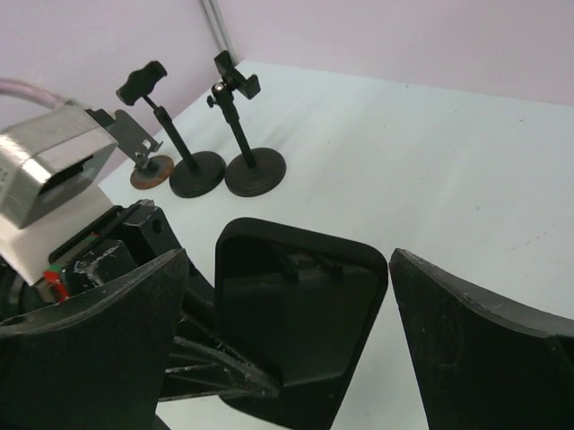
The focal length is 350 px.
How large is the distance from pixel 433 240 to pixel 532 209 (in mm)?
136

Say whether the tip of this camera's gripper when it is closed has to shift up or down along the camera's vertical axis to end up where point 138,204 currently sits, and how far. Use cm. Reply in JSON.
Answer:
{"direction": "up", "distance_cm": 2.4}

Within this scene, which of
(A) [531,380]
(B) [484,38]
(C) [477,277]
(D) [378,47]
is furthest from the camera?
(D) [378,47]

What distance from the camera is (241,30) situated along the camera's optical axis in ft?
2.788

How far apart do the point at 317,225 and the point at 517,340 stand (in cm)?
46.3

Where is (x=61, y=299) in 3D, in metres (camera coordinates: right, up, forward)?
(-0.104, -0.037, 0.157)

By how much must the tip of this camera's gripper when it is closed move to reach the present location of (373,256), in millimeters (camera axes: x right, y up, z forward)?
(35, 1, -5)

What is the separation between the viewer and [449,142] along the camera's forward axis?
0.568 meters

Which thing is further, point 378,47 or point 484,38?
point 378,47

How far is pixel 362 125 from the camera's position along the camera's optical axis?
647 mm

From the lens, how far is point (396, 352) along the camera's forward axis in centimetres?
38.9

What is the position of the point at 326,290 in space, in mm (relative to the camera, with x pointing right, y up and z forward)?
(16, -32, 154)

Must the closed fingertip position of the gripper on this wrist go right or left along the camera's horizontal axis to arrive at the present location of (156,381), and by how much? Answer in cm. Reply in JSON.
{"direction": "left", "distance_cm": 4.4}

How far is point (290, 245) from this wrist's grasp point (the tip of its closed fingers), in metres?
0.007

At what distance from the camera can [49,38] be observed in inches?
24.75

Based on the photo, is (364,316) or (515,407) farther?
(364,316)

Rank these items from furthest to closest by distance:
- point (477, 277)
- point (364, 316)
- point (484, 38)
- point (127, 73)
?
point (127, 73) → point (484, 38) → point (477, 277) → point (364, 316)

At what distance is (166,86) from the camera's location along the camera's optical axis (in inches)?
32.96

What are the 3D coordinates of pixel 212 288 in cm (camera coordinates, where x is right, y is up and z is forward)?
(-4.6, -4.2, 20.5)

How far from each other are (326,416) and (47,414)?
6.67 inches

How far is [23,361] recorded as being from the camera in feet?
0.196

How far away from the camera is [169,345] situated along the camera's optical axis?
0.424ft

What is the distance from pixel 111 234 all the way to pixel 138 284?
8.7cm

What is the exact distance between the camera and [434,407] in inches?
4.16

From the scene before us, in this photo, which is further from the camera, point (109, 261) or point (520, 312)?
point (109, 261)

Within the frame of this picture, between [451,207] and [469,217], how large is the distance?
0.027 metres

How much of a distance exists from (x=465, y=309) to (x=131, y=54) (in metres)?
0.854
